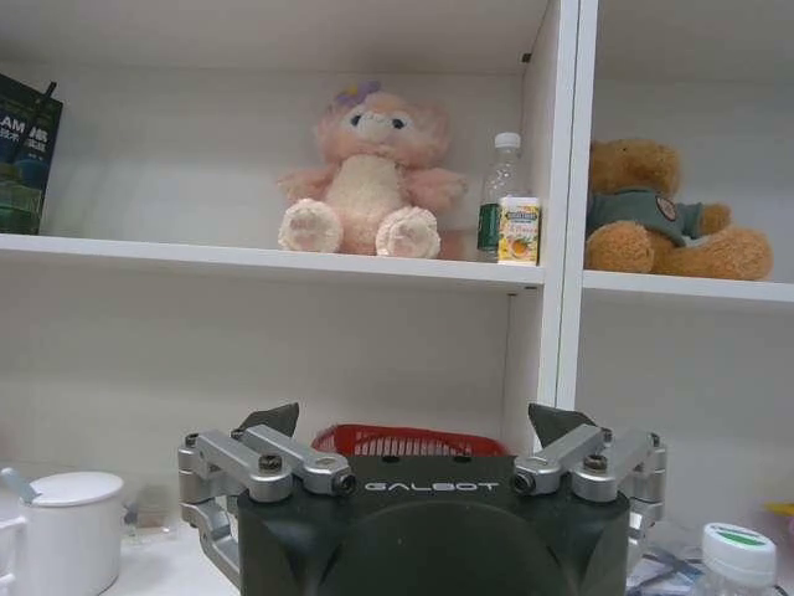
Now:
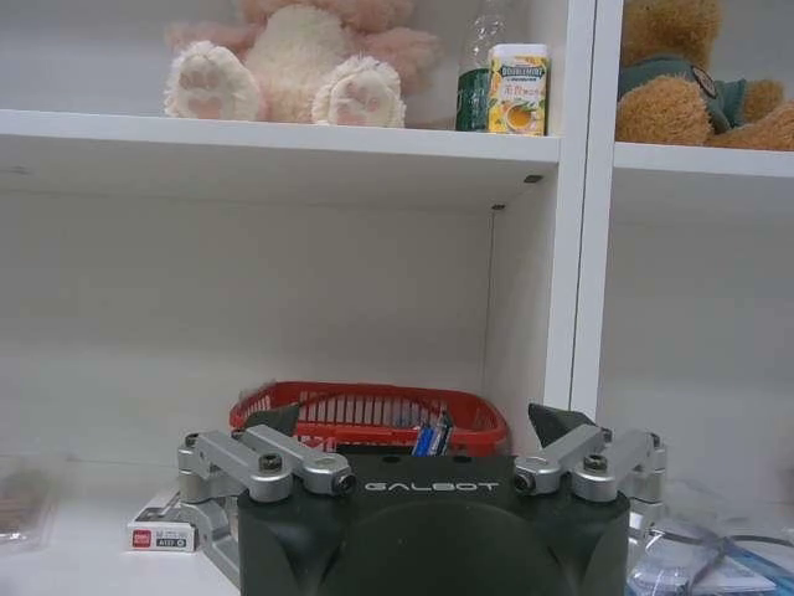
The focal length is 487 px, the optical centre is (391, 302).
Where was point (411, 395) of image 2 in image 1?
[443, 438]
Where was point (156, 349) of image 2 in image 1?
[247, 395]
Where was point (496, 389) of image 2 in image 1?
[509, 436]
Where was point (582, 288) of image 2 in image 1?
[560, 370]
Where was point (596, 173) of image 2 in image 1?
[569, 291]
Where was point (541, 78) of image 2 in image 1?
[535, 221]
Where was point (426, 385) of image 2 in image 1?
[455, 430]
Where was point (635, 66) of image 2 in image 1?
[614, 195]
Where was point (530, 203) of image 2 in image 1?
[530, 302]
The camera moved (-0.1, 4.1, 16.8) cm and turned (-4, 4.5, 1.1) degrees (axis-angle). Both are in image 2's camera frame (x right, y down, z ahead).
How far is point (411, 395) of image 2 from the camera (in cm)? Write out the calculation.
In image 1: (443, 438)
Lens distortion: small
Without the rotation = (443, 438) rotated by (4, -4.5, -1.1) degrees = (406, 401)
Disparity in y = 401 − 395 = 6 px, too small to triangulate
Estimated depth ≈ 57.0 cm
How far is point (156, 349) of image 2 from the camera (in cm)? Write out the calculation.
In image 1: (247, 395)
Lens distortion: small
Without the rotation = (247, 395) rotated by (4, -4.5, -1.1) degrees = (208, 365)
Disparity in x = 208 − 156 = 52 px
Pixels from centre = 208 − 391 = -183 px
Depth = (focal length × move right − pixels from centre × move ahead) / disparity = (487 × (-0.1) − (-183) × 16.8) / 52 = (-48.7 − (-3074.4)) / 52 = 3025.7 / 52 = 58.2 cm
